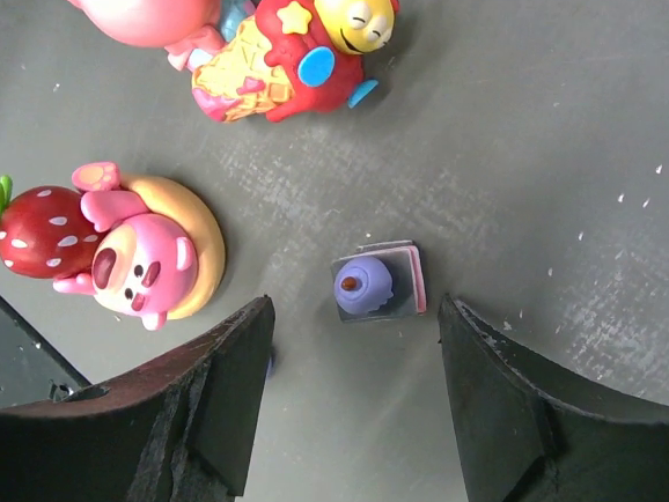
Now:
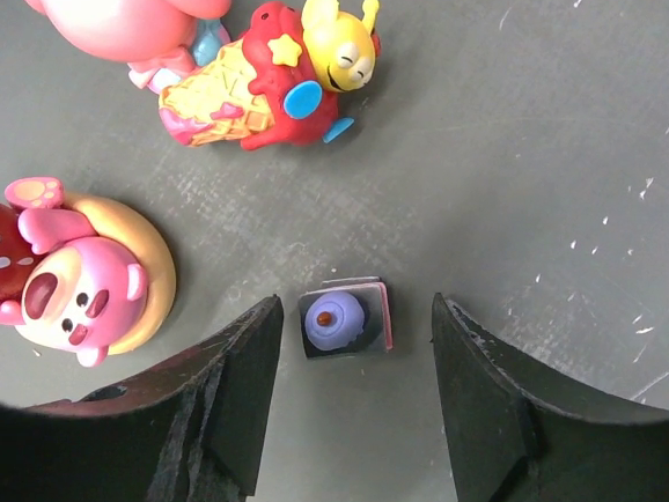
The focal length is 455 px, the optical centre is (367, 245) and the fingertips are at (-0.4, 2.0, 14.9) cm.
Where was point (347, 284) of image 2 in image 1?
[380, 248]
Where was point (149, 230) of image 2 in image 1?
[197, 205]
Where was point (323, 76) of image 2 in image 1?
[338, 40]
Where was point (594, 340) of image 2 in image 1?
[646, 301]
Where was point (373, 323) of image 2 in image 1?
[402, 286]
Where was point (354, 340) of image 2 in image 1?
[385, 303]
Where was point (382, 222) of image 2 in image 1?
[414, 185]
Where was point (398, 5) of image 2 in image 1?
out of view
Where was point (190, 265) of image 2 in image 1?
[236, 235]
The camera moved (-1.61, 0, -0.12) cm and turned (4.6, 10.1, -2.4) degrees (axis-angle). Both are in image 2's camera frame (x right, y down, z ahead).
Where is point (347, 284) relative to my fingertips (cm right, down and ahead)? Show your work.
Match in image 1: (380, 248)
Lens distortion: small
Corrected for the turn = (380, 248) rotated by (-4.6, -10.1, 2.4) degrees = (298, 284)
Parallax in x = 298 − 347 = -49 px
Pixels from centre = 298 − 367 = -69 px
Depth = (focal length × move right − pixels from centre × move ahead) ÷ parallax = (455 × (-1.61) − (-69) × (-0.12)) ÷ (-49) = (-732.55 − 8.28) ÷ (-49) = -740.83 ÷ (-49) = 15.1 cm
Right of the camera = (x − centre x) × depth ÷ focal length = (347 − 367) × 15.1 ÷ 455 = -0.7 cm
Down from the camera = (y − centre y) × depth ÷ focal length = (284 − 245) × 15.1 ÷ 455 = 1.3 cm
From the fingertips = (right, down, depth) − fingertips = (-0.7, 1.3, 15.1) − (-0.4, 2.0, 14.9) = (-0.3, -0.7, 0.2) cm
Between the fingers? maybe
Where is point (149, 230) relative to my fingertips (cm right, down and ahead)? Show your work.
Match in image 1: (197, 205)
Lens distortion: small
Corrected for the turn = (197, 205) rotated by (-4.6, -10.1, 2.4) degrees = (100, 230)
Parallax in x = 100 − 149 = -49 px
Pixels from centre = 100 − 367 = -267 px
Depth = (focal length × move right − pixels from centre × move ahead) ÷ parallax = (455 × (-1.61) − (-267) × (-0.12)) ÷ (-49) = (-732.55 − 32.04) ÷ (-49) = -764.59 ÷ (-49) = 15.6 cm
Right of the camera = (x − centre x) × depth ÷ focal length = (149 − 367) × 15.6 ÷ 455 = -7.5 cm
Down from the camera = (y − centre y) × depth ÷ focal length = (230 − 245) × 15.6 ÷ 455 = -0.5 cm
From the fingertips = (right, down, depth) − fingertips = (-7.5, -0.5, 15.6) − (-0.4, 2.0, 14.9) = (-7.1, -2.5, 0.7) cm
Between the fingers? no
